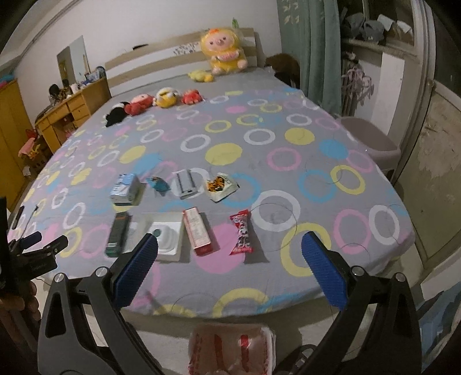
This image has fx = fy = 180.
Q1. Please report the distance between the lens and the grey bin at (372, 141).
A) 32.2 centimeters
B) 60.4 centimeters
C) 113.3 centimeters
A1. B

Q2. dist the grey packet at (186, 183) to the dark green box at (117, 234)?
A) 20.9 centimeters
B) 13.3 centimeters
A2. A

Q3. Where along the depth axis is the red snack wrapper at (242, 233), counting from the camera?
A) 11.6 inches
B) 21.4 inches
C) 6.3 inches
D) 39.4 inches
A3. A

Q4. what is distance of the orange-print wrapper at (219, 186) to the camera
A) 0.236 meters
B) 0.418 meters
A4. B

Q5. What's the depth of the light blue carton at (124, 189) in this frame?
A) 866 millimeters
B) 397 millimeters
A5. B

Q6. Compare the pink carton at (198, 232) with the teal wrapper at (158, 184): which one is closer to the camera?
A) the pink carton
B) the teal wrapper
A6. A

